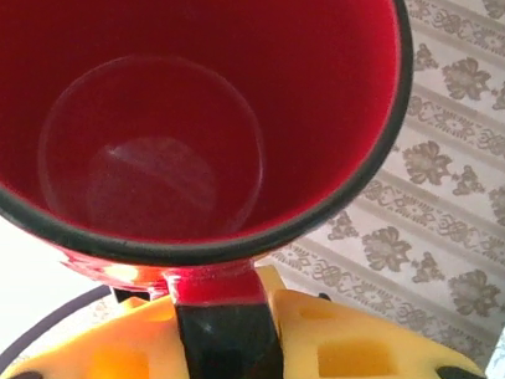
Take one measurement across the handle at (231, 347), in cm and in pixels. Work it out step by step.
Physical span: about 1.4 cm
Endpoints: (186, 356), (278, 339)
Span in pixels = sqrt((278 - 186)^2 + (356 - 339)^2) = 94 px
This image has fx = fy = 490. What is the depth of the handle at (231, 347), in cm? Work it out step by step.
Distance = focal length * physical span / span in pixels = 490 * 1.4 / 94 = 7.3 cm
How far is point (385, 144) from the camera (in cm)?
8.1
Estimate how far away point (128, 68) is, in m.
0.148
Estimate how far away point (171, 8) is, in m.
0.138
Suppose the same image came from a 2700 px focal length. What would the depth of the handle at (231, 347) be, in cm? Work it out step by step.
Distance = focal length * physical span / span in pixels = 2700 * 1.4 / 94 = 40.2 cm
